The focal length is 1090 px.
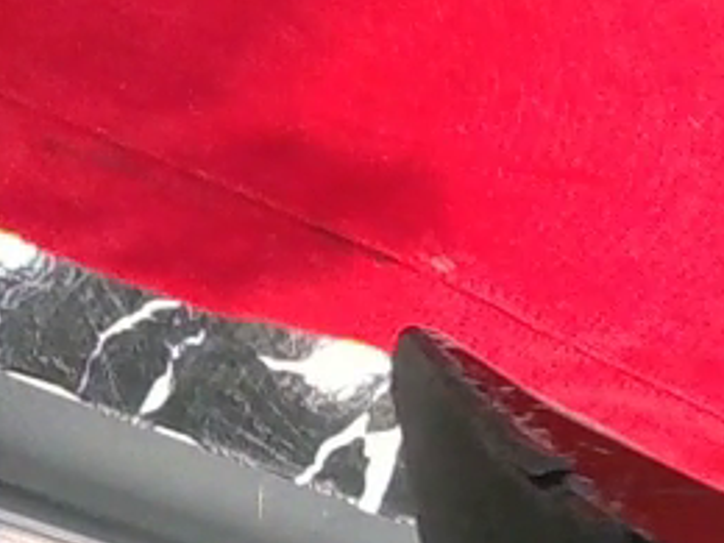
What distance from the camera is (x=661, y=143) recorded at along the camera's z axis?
177 millimetres

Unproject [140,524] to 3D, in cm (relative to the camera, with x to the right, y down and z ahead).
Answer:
(-4.0, 4.6, 19.6)

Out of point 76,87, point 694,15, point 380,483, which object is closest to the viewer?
point 76,87

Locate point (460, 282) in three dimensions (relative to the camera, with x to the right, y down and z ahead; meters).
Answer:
(0.015, 0.002, 0.180)

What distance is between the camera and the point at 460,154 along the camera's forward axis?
0.553ft

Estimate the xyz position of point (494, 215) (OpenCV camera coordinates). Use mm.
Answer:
(20, -9, 176)

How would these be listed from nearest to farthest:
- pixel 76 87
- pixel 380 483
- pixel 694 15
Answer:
1. pixel 76 87
2. pixel 694 15
3. pixel 380 483

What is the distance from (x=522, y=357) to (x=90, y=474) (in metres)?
0.077

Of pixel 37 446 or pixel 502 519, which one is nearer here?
pixel 502 519

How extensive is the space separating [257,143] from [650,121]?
61 mm

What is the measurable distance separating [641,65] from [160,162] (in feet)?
0.241

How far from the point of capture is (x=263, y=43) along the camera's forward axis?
5.93 inches

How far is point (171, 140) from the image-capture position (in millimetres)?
154

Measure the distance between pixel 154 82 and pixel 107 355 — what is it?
47 millimetres

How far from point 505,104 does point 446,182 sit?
0.048 ft

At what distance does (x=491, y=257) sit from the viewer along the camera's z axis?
18.0 cm

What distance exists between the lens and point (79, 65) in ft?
0.477

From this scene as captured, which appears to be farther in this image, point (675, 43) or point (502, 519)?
point (675, 43)

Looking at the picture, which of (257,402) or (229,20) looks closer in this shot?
(229,20)

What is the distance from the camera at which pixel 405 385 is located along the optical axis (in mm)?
153

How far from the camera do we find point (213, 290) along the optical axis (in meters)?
0.169

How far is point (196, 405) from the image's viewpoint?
181 mm

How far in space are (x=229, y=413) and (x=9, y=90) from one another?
0.223 feet
